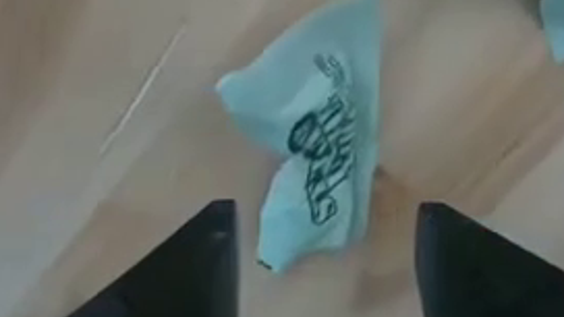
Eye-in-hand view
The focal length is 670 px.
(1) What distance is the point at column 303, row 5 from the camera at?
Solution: 128 millimetres
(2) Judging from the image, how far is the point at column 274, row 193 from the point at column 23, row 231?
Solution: 51 millimetres
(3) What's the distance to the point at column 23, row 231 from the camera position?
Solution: 134 millimetres
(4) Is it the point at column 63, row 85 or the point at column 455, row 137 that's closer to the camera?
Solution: The point at column 63, row 85
